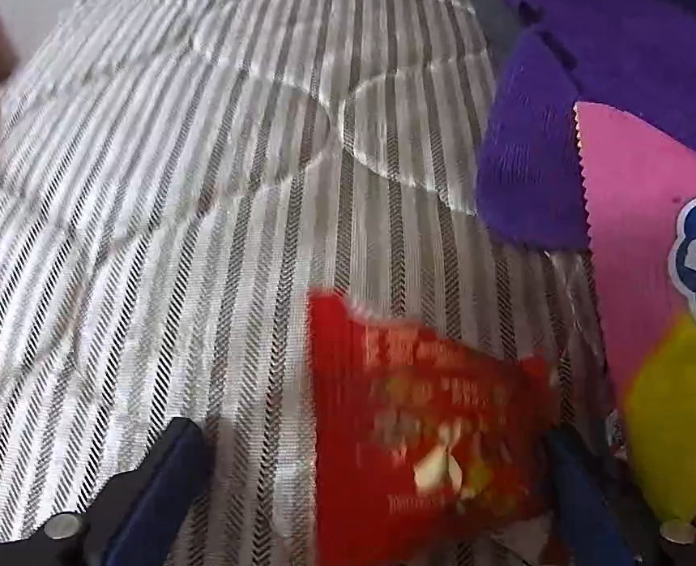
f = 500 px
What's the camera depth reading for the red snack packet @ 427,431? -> 95 mm from the camera.
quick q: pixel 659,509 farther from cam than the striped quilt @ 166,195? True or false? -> False
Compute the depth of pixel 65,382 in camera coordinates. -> I'd estimate 124 mm.
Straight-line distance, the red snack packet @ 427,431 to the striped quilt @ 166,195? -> Roughly 117 mm in a straight line.
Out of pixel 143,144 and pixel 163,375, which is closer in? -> Should be pixel 163,375.
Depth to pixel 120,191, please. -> Depth: 160 mm.
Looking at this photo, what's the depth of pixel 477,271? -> It's roughly 146 mm from the lens.
